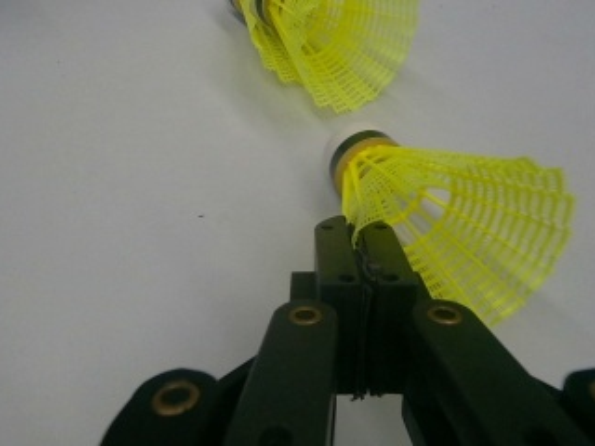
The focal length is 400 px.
(1) How far away from the viewer does the spot at (x=458, y=144) sit? (Unit: centimeters) Roughly is fine. Digits only.
Solution: 18
(2) Estimate how far from the lens the spot at (x=571, y=253) is. (Unit: centimeters) Roughly is fine. Digits only.
Solution: 15
(3) What's the camera's distance to the spot at (x=333, y=236)? (Unit: centimeters) Roughly is fine. Digits only.
Solution: 10
(4) Please compare the spot at (x=473, y=45) and the spot at (x=2, y=417) and say which is nearer to the camera.
Solution: spot at (x=2, y=417)
(5) distance from camera to the spot at (x=253, y=153)? (Unit: centimeters) Roughly is fine. Digits only.
Solution: 17
(6) At what distance from the camera does the spot at (x=10, y=357) appear? (Unit: centimeters) Roughly is fine. Digits only.
Solution: 11
